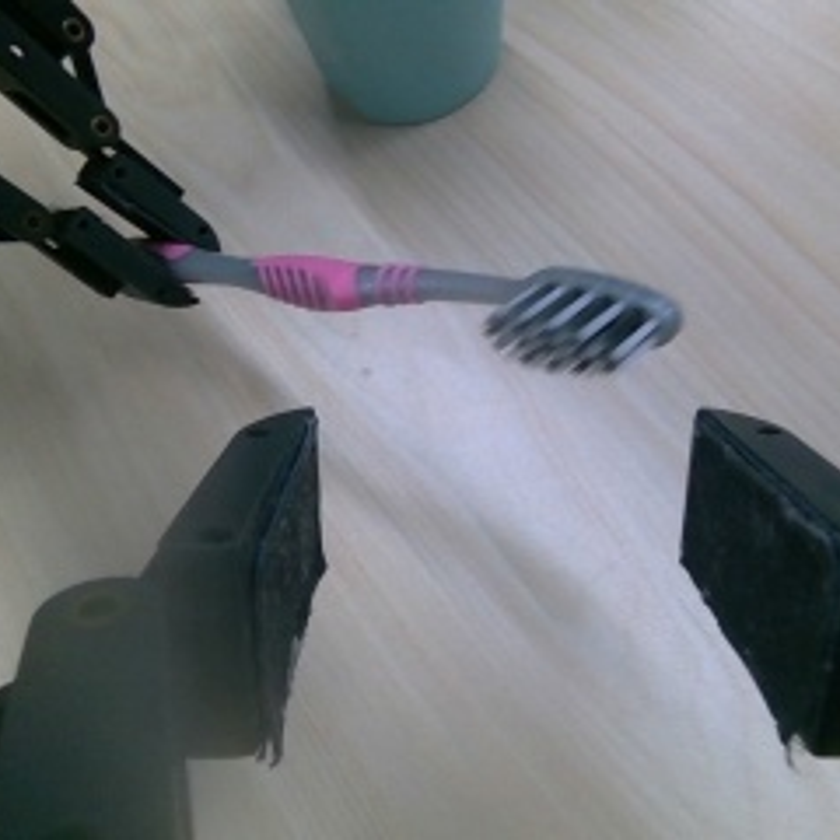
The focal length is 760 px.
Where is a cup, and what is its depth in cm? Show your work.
Position in the image: (404, 50)
Edges: (316, 63), (495, 63)
Size in the image = 495 - 316 = 179 px
True size: about 6.5 cm
Depth = focal length * true size / size in the image = 760 * 6.5 / 179 = 27.6 cm
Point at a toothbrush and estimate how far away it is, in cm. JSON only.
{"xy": [579, 320], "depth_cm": 12.1}
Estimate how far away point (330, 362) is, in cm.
25.5
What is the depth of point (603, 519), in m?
0.222
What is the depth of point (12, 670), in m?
0.230
